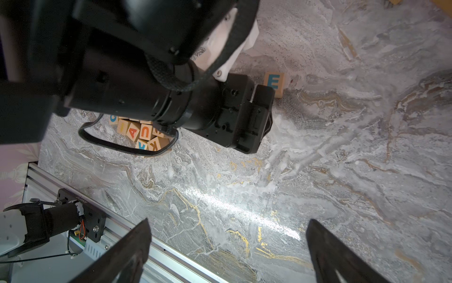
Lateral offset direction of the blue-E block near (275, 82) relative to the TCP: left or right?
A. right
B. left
A
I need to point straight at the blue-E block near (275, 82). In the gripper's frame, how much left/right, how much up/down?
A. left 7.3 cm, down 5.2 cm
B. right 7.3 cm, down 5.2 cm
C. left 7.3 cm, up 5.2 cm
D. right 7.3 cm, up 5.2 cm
D
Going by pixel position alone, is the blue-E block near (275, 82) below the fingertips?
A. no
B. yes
A
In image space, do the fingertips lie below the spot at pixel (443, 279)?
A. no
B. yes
A
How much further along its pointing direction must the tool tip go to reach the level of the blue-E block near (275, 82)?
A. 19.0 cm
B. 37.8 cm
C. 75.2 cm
A
